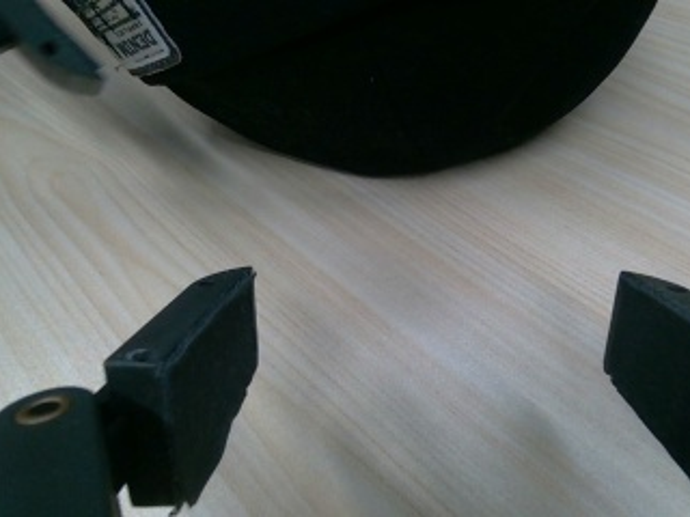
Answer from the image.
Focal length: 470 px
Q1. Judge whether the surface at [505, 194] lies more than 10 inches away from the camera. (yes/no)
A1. no

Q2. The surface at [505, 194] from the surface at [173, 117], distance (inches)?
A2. Around 5.4 inches.

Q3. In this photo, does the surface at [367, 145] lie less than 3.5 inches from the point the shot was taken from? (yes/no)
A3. no

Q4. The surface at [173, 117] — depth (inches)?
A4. Depth: 7.8 inches.

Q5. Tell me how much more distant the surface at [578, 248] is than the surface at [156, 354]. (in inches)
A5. Around 3.2 inches, I think.

